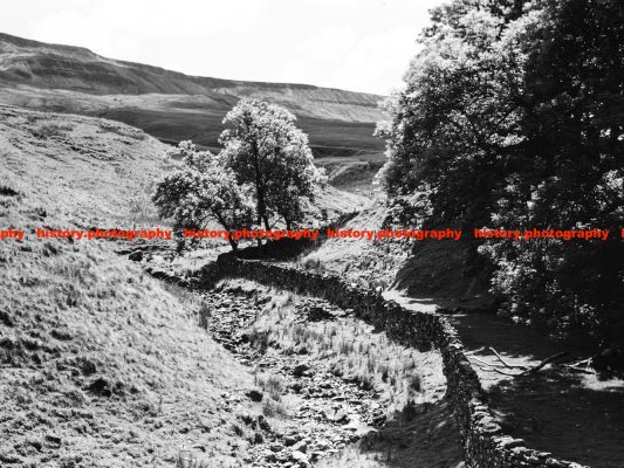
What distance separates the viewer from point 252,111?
4660cm

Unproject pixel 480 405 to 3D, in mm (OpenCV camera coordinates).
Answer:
(3756, 3820, 12993)

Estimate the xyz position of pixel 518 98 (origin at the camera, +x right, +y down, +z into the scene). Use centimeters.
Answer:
(631, -414, 1784)

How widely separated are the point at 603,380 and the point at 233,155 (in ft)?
117

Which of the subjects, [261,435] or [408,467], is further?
[261,435]

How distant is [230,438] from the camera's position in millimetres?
16610

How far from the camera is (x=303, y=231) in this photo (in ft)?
161

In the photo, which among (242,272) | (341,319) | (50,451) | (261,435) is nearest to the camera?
(50,451)

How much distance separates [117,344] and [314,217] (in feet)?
130

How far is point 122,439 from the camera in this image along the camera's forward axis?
49.3 feet

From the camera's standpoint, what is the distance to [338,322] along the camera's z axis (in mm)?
27465

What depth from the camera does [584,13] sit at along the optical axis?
51.6ft

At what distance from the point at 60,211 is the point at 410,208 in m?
17.9

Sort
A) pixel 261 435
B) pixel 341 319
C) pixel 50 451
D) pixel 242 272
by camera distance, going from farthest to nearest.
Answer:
pixel 242 272 → pixel 341 319 → pixel 261 435 → pixel 50 451

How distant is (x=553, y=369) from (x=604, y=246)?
4.53 m

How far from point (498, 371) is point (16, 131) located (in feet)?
254

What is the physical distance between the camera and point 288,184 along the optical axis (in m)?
48.3

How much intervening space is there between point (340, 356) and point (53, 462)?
12229 mm

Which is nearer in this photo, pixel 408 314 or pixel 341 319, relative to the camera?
pixel 408 314

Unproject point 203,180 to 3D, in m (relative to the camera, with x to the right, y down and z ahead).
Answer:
(-8.35, -4.09, 45.17)

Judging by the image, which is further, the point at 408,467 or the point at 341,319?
the point at 341,319

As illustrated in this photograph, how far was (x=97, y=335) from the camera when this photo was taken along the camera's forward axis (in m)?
18.6

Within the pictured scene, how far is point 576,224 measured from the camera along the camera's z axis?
16903mm
